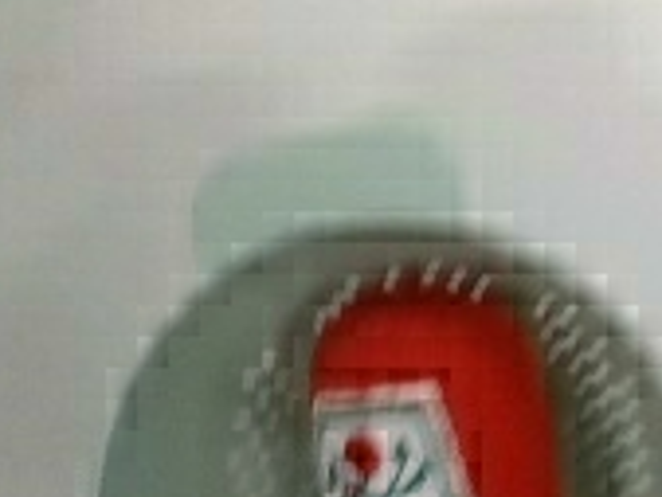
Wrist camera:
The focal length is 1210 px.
A string stretched from the spot at pixel 221,240 to the spot at pixel 174,283 would measure 20 millimeters.
The 3D distance between the spot at pixel 56,311 and the spot at pixel 92,228 comes to 29 millimeters.
The spot at pixel 530,154 has a depth from the camera of 377 millimeters.
